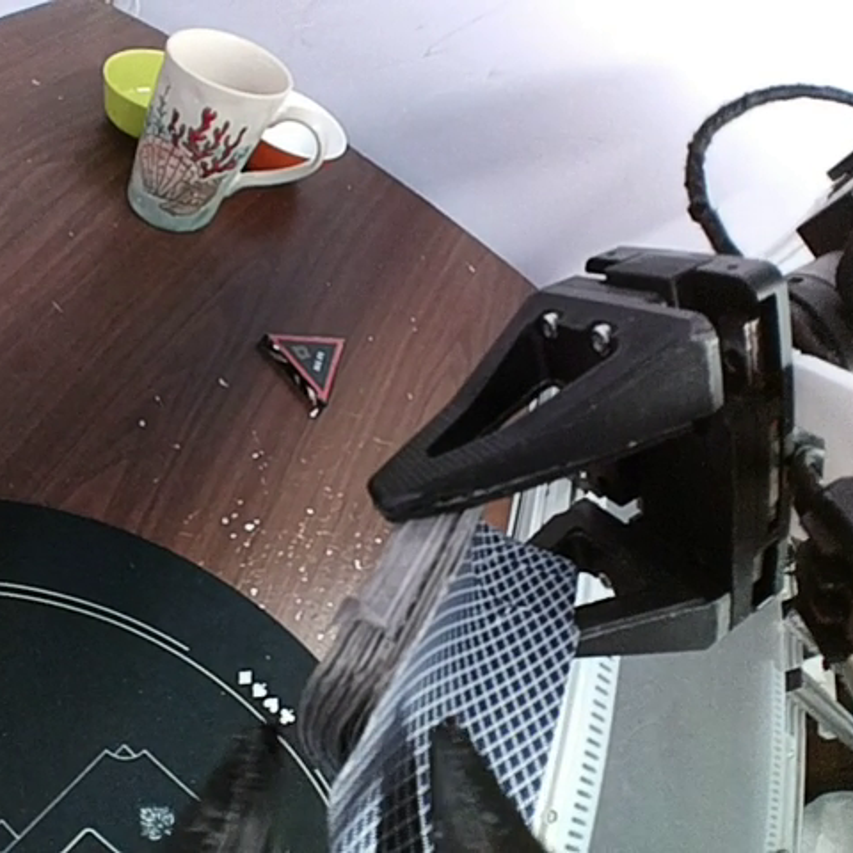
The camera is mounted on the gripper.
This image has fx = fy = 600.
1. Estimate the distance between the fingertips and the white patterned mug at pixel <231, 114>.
About 37.1 cm.
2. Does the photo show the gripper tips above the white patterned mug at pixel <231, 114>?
No.
